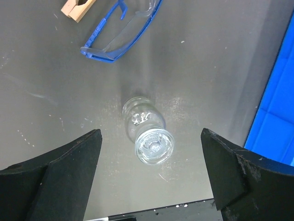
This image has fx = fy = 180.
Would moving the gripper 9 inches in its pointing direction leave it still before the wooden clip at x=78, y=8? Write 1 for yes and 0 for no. 0
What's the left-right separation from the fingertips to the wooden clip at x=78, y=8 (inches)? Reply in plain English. Laterally, the wooden clip at x=78, y=8 lies away from the gripper tips by 2.8 inches left.
